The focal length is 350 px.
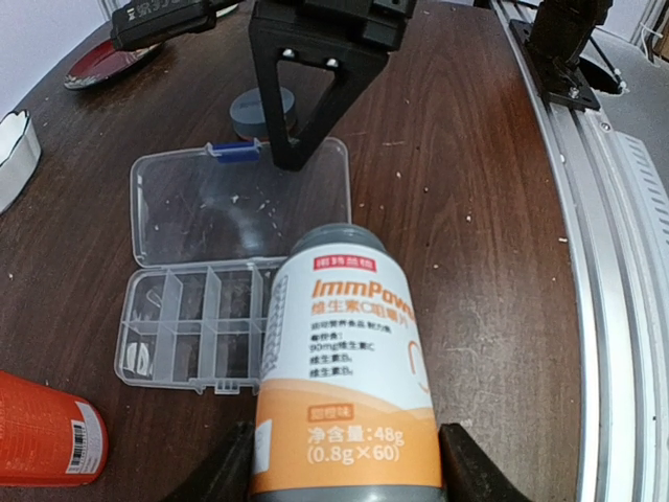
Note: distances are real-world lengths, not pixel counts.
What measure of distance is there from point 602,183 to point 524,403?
0.19 meters

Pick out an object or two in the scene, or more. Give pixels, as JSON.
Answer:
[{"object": "orange bottle", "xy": [47, 438]}]

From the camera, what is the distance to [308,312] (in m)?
0.10

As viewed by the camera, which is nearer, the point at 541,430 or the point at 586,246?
the point at 541,430

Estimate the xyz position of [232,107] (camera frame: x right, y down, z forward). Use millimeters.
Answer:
(-86, -119, 245)

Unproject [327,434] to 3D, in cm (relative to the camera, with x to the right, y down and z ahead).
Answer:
(-0.4, 3.7, 7.0)

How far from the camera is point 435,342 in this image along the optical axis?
174mm

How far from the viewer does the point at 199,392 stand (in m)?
0.16

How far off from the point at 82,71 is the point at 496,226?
0.53 meters

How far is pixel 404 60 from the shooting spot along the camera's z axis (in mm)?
308

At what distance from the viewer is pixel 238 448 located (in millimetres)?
78

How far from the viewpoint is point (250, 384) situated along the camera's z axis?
6.33 inches

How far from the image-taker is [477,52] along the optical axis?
12.68 inches

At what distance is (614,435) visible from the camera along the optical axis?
14.0 centimetres

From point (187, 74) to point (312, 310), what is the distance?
342 mm

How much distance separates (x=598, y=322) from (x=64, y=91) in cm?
62.3

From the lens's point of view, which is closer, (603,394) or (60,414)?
(60,414)

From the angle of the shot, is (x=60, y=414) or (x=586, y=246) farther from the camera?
(x=586, y=246)
